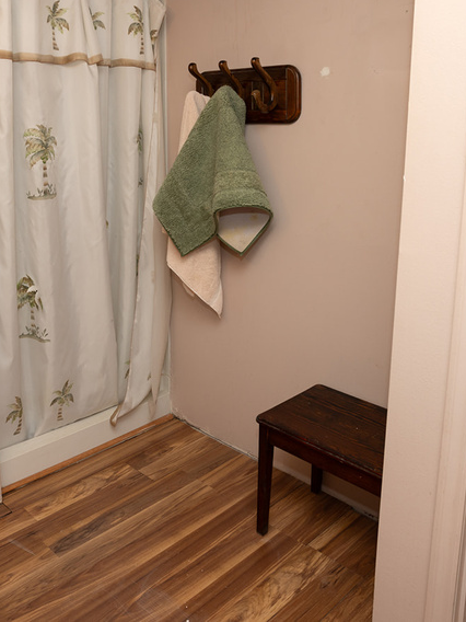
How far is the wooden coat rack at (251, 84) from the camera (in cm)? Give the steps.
Edges: (195, 90), (301, 90)
True size ≈ 36.1 cm
Size in the image = 301 − 195 = 106 px
Focal length ≈ 570 px
Distance = focal length × true size / size in the image = 570 × 36.1 / 106 = 194.1 cm
